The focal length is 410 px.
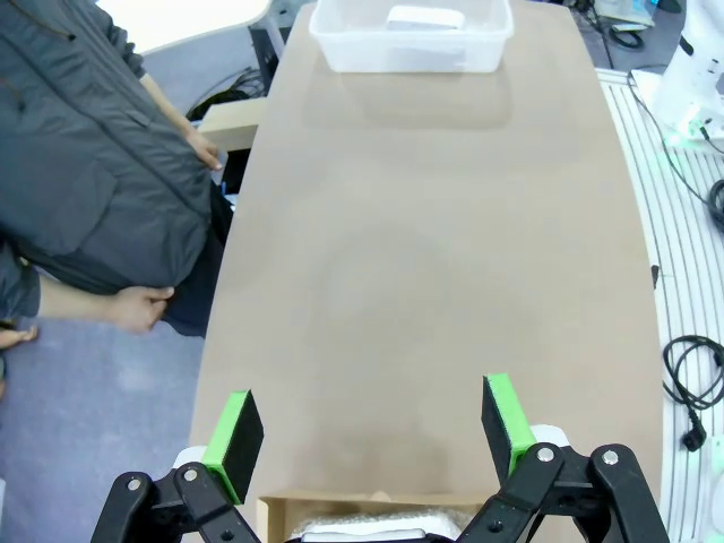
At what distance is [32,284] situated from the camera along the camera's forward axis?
1.503 feet

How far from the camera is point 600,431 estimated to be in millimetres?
407

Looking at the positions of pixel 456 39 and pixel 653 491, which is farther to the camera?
pixel 456 39

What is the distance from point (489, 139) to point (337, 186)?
0.236 metres

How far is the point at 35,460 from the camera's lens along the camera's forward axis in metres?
1.371

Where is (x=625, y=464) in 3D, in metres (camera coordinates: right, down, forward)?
(0.066, 0.048, 0.083)

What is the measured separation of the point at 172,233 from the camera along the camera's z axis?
599 mm

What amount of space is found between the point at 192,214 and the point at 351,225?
29.1 centimetres

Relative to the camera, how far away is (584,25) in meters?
1.897

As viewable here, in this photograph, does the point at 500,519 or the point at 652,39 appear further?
the point at 652,39

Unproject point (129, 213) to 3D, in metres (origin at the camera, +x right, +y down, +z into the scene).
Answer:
(-0.350, -0.095, 0.534)

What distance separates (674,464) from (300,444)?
0.578 m

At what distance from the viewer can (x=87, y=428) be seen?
4.601ft

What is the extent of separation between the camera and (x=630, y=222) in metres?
0.496

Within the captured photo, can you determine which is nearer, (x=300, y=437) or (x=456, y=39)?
(x=300, y=437)

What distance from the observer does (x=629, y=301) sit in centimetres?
45.8

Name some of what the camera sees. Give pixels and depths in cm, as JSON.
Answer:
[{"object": "bare clock", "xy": [424, 17], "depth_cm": 59.5}]

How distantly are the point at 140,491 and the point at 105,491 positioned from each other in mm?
1793
